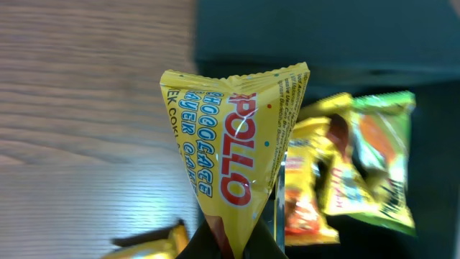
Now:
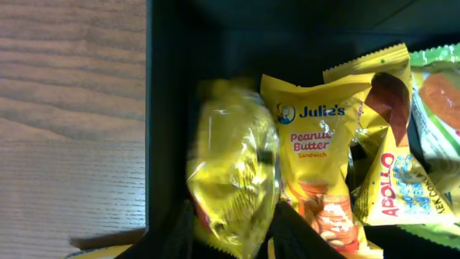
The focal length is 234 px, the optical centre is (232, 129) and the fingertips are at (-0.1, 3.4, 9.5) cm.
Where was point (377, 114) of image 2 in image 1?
[331, 143]
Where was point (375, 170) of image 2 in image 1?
[330, 180]
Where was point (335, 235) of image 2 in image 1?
[306, 222]
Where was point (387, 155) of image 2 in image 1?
[337, 170]
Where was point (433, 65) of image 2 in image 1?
[366, 108]
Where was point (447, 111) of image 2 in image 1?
[373, 139]
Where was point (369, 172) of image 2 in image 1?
[326, 181]
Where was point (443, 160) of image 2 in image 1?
[374, 169]
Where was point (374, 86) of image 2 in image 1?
[329, 125]
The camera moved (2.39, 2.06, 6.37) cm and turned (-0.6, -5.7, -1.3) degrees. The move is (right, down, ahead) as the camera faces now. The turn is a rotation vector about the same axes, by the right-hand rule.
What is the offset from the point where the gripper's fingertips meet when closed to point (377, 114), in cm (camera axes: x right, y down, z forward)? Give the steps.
Same point in image 1: (331, 143)
Lens distortion: small
With the camera's turn undone = (331, 143) rotated by (0.6, 5.7, 1.3) degrees = (359, 144)
Parallax in y = 144 − 114 = 30 px
Pixels from centre = 144 − 129 = 15 px
Depth = (focal length × move down − pixels from centre × move ahead) ÷ parallax = (234 × 2.06 − 15 × 6.37) ÷ 30 = (482.04 − 95.55) ÷ 30 = 386.49 ÷ 30 = 12.9 cm
Right of the camera = (x − centre x) × depth ÷ focal length = (377 − 232) × 12.9 ÷ 234 = 8.0 cm
Down from the camera = (y − centre y) × depth ÷ focal length = (114 − 129) × 12.9 ÷ 234 = -0.8 cm
Offset = (right, down, depth) − fingertips = (8.0, -0.8, 12.9) − (-0.1, 3.4, 9.5) = (8.1, -4.2, 3.4) cm
Between the fingers? no
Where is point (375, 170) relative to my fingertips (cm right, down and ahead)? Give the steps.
Same point in image 1: (330, 180)
Lens distortion: small
With the camera's turn undone = (330, 180) rotated by (0.6, 5.7, 1.3) degrees = (357, 182)
Parallax in x = 357 − 375 = -18 px
Pixels from centre = 357 − 232 = 125 px
Depth = (focal length × move right − pixels from centre × move ahead) ÷ parallax = (234 × 2.39 − 125 × 6.37) ÷ (-18) = (559.26 − 796.25) ÷ (-18) = -236.99 ÷ (-18) = 13.2 cm
Right of the camera = (x − centre x) × depth ÷ focal length = (375 − 232) × 13.2 ÷ 234 = 8.1 cm
Down from the camera = (y − centre y) × depth ÷ focal length = (170 − 129) × 13.2 ÷ 234 = 2.3 cm
Offset = (right, down, depth) − fingertips = (8.1, 2.3, 13.2) − (-0.1, 3.4, 9.5) = (8.2, -1.1, 3.7) cm
Between the fingers? no
